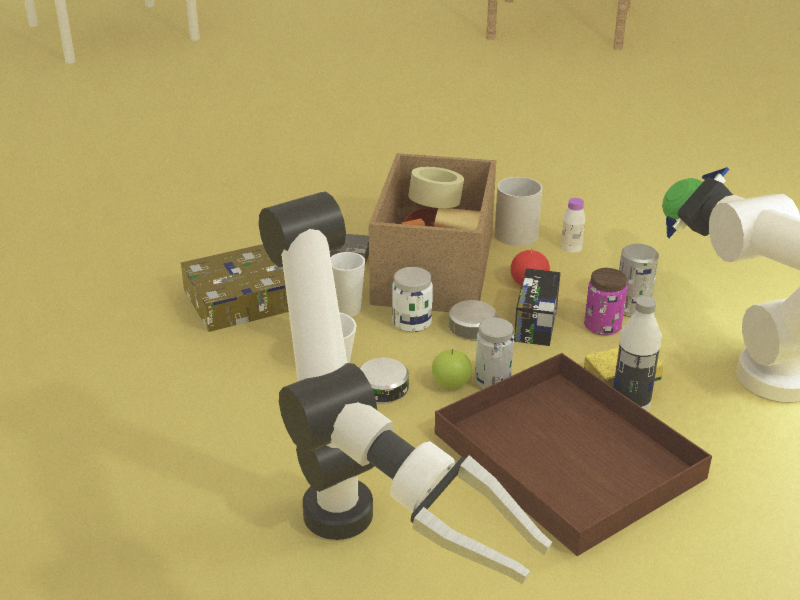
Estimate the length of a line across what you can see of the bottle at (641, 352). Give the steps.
Real size ≈ 6.1 cm
Edge pixels: (619, 348), (658, 355)
Size in the image = √((658 - 619)² + (355 - 348)²) = 40 px
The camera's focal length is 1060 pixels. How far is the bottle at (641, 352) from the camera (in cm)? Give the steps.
Depth = focal length × real size / size in the image = 1060 × 6.1 / 40 = 161.7 cm
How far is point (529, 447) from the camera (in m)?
1.619
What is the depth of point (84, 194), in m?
2.332
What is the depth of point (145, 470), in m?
1.577
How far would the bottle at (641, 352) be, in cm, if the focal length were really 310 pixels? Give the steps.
Depth = focal length × real size / size in the image = 310 × 6.1 / 40 = 47.3 cm
